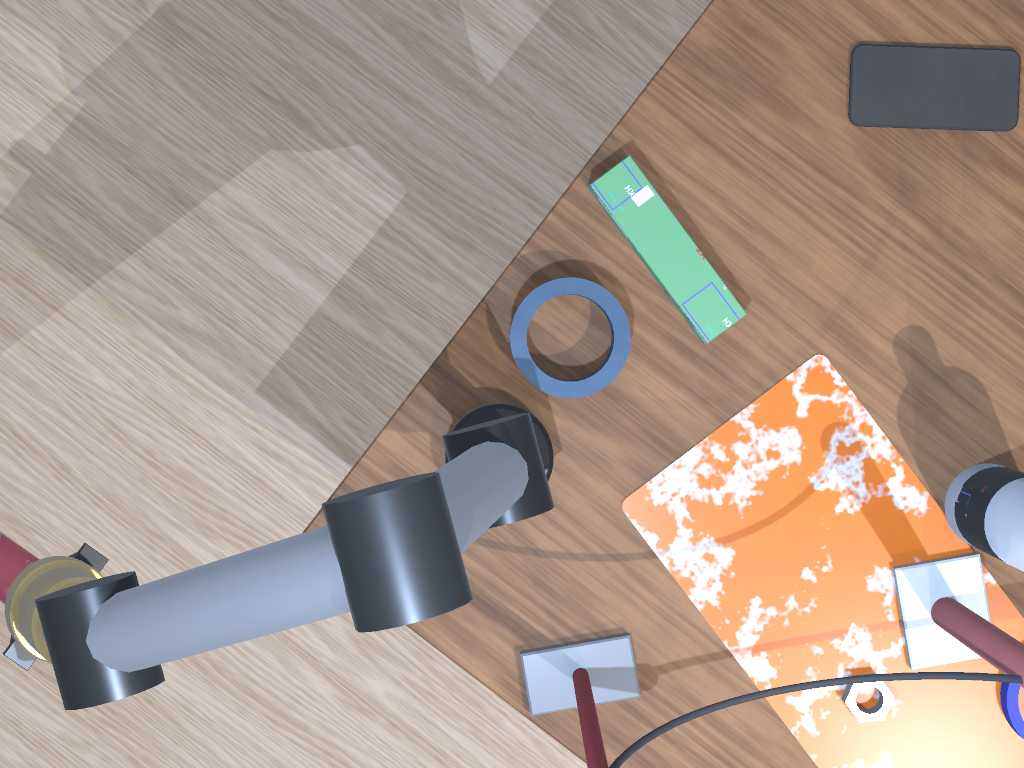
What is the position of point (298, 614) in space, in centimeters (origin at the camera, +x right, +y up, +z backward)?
(-13.2, -14.2, -123.3)

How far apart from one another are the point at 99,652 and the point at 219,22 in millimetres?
1476

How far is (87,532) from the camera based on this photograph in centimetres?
269.6

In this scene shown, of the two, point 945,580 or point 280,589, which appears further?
point 945,580

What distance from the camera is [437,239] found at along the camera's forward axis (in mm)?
2682

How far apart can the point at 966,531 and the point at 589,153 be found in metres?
1.097

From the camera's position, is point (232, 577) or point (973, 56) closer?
point (232, 577)

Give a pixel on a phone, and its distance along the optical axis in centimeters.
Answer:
(934, 87), 176.4 centimeters

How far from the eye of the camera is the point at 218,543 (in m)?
2.696

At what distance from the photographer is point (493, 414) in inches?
68.82

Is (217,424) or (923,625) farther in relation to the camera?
(217,424)

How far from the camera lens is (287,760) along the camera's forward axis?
2.707m

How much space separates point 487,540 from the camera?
1.787 metres

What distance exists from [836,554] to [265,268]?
1.134 metres

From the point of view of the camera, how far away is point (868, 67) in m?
1.764

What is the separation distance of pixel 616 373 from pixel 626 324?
0.043m

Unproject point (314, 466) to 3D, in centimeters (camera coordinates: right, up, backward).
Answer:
(-26.6, -11.1, -269.3)

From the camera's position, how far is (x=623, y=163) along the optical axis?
173.6cm
